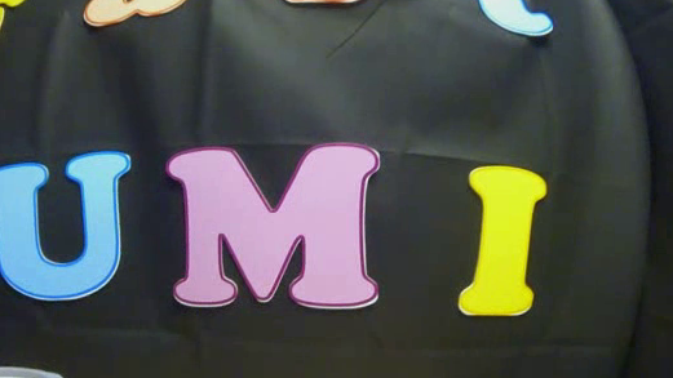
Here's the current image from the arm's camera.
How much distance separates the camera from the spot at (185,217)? Approx. 19.1 inches.
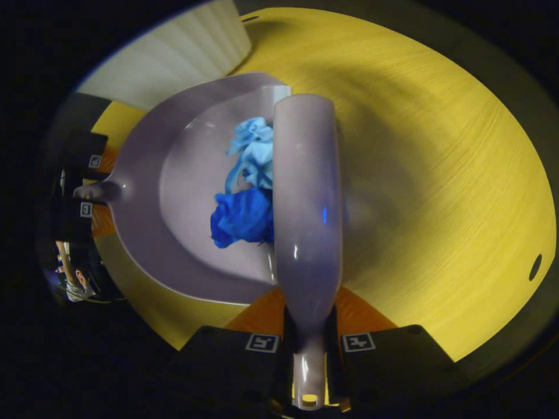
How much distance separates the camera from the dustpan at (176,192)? Approx. 6.8 inches.
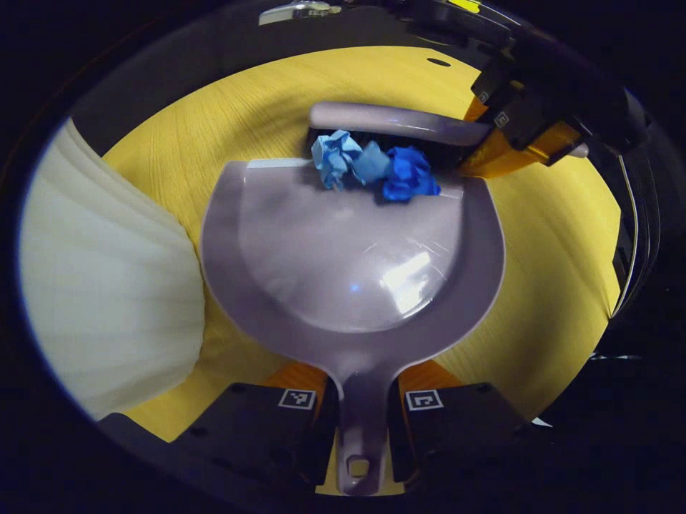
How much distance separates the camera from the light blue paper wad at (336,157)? Approx. 5.4 inches.
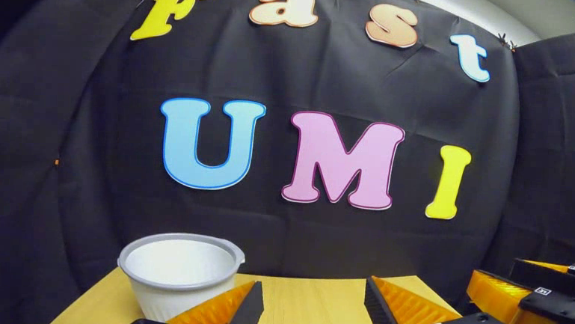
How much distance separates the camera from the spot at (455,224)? Approx. 18.4 inches.
